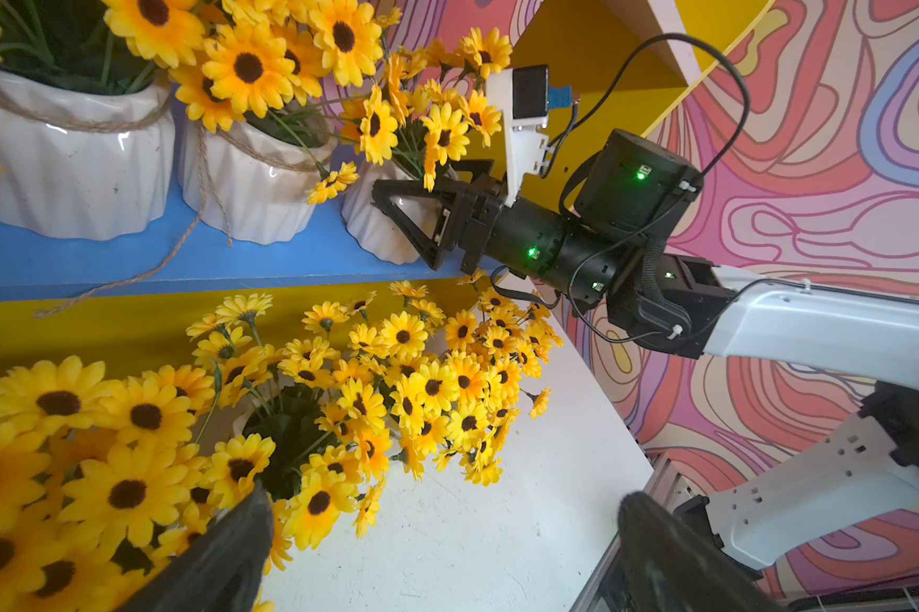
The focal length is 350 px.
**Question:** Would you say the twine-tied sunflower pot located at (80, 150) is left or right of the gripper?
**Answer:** left

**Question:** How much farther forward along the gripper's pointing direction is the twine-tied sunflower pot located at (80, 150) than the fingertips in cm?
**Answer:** approximately 11.2 cm

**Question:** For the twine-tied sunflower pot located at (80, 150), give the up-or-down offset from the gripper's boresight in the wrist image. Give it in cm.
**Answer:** 7.7 cm up

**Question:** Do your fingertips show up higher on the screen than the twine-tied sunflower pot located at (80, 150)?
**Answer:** no

